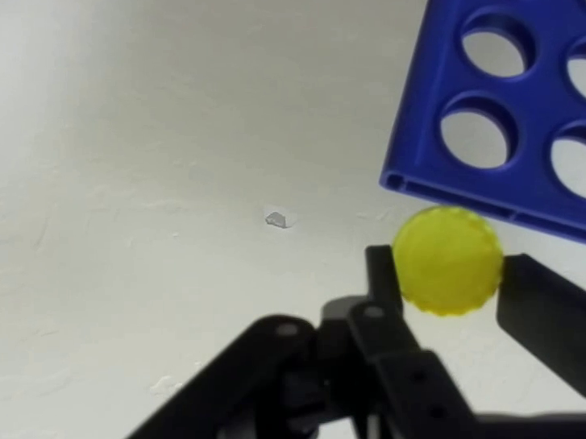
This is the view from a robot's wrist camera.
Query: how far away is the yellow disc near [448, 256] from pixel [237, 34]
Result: around 279 mm
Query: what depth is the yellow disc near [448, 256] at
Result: around 158 mm
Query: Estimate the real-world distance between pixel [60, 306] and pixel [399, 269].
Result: around 245 mm
